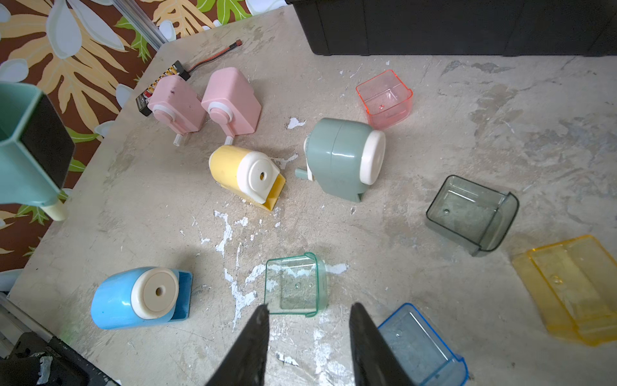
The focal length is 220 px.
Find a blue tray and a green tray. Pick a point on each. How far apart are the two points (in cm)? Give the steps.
Blue tray: at (421, 347), depth ~ 19.0 cm
Green tray: at (294, 284), depth ~ 24.9 cm
Offset across the image ~ 11.8 cm
Depth offset = 24.9 - 19.0 = 5.9 cm
Total distance = sqrt(offset across the image**2 + depth offset**2) = sqrt(11.8**2 + 5.9**2) = 13.2 cm
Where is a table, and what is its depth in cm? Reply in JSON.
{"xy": [434, 99], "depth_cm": 27.8}
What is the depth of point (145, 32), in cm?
67.7
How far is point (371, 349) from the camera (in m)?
0.069
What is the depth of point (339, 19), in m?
0.312
